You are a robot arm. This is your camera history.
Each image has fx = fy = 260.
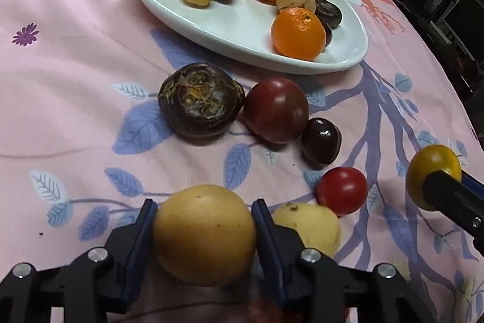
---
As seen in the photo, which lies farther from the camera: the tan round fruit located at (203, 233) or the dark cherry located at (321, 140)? the dark cherry
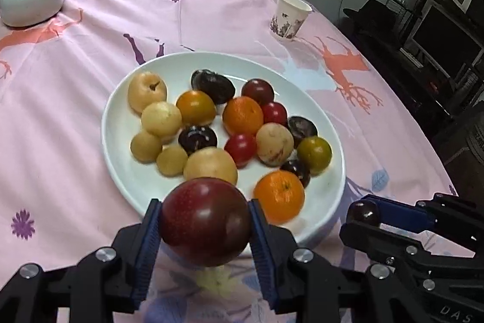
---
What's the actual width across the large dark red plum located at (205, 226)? 3.7cm
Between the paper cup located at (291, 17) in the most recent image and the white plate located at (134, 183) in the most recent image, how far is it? 41.1cm
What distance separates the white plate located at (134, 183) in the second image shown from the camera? 21.6cm
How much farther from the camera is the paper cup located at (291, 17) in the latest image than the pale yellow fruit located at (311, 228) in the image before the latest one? 33.1cm
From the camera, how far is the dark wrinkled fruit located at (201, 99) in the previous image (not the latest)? 13.9cm
